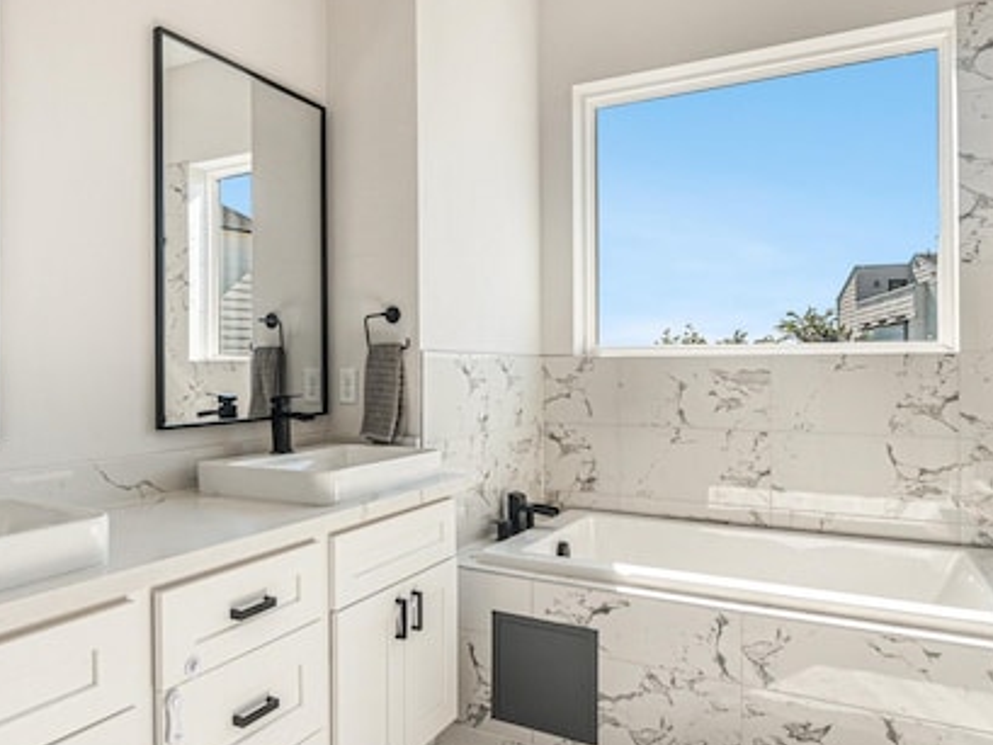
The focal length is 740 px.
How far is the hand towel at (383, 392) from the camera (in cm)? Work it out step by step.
Opposite edges: (387, 341), (380, 443)
Real span ≈ 33.8 cm
Apparent span = sqrt((387 - 380)^2 + (443 - 341)^2) = 102 px
Depth = focal length * real span / apparent span = 740 * 33.8 / 102 = 245.2 cm
